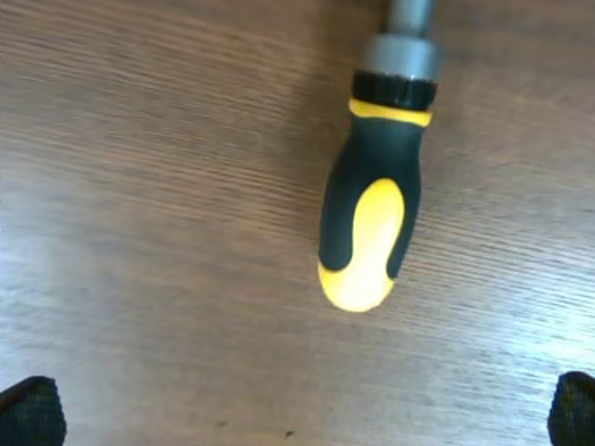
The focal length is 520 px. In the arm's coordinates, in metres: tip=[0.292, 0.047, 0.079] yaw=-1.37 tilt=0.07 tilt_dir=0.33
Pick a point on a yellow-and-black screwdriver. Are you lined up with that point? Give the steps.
Yellow-and-black screwdriver: pixel (370, 200)
Where the gripper would land: (310, 215)
Error right in the image ≈ 0.017 m
Error up in the image ≈ 0.017 m
Image right, in the arm's axes = (cos(yaw), sin(yaw)) = (cos(-1.37), sin(-1.37)) = (0.199, -0.980)
Image up, in the arm's axes = (-sin(yaw), cos(yaw)) = (0.980, 0.199)
Move = error right × image right + error up × image up = 0.017 × (0.199, -0.980) + 0.017 × (0.980, 0.199) = (0.020, -0.013) m
Goal = tip + move = (0.292, 0.047) + (0.020, -0.013) = (0.312, 0.034) m
Length of the move = √(0.020² + (-0.013)²) = 0.024 m
Lined up (within 0.02 m)? 0.024 ≥ 0.02, so no
